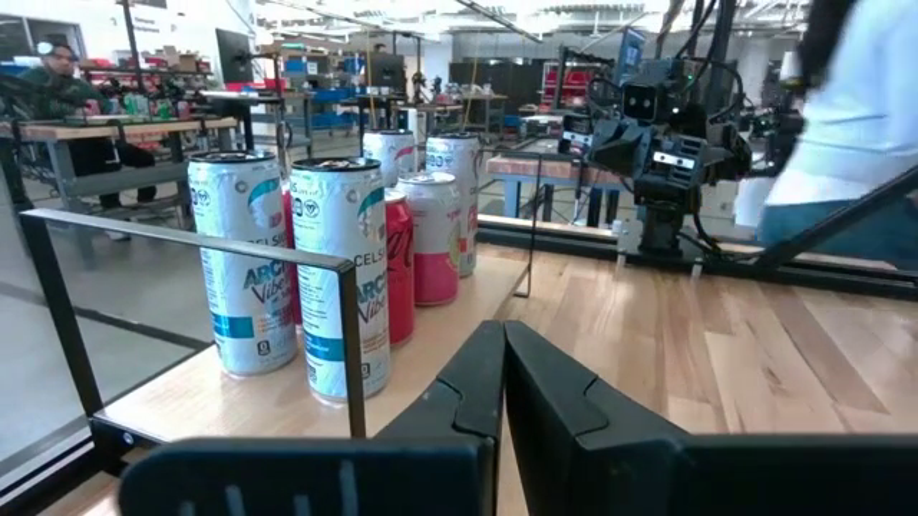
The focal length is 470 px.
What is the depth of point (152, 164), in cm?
350.2
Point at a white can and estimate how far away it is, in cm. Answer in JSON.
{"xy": [234, 178], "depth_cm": 28.7}
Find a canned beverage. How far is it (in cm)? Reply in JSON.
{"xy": [387, 144], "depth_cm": 49.9}
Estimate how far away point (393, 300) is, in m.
0.36
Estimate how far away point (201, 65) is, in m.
4.00
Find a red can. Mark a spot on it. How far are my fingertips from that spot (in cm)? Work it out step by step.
Where the fingertips would meet: pixel (505, 343), depth ≈ 11.0 cm
Red can: pixel (399, 222), depth ≈ 34.9 cm
Forward = object depth − fingertip depth = 34.9 − 11.0 = 23.9 cm
Right of the fingertips ≈ -5.7 cm
Down from the fingertips ≈ -4.9 cm
Total distance = √(forward² + right² + down²) = √(23.9² + (-5.7)² + (-4.9)²) = 25.1 cm
